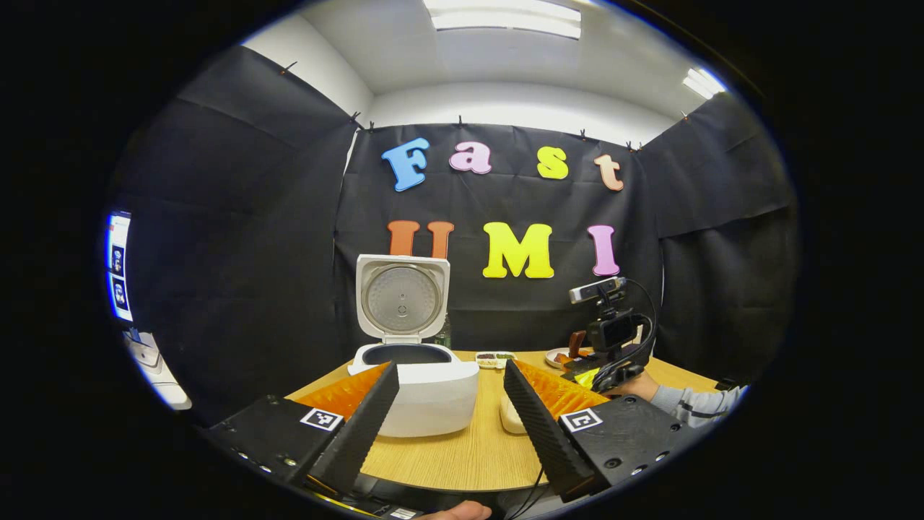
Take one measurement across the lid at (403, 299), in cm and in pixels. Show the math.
Real size: about 22.3 cm
Edge pixels: (356, 299), (447, 299)
Size in the image = 447 - 356 = 91 px
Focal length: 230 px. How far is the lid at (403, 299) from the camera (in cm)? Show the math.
Distance = focal length * real size / size in the image = 230 * 22.3 / 91 = 56.4 cm
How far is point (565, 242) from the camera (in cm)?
111.2
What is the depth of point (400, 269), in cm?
52.2
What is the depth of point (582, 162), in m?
1.190
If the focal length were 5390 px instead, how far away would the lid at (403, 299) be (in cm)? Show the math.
Distance = focal length * real size / size in the image = 5390 * 22.3 / 91 = 1320.8 cm
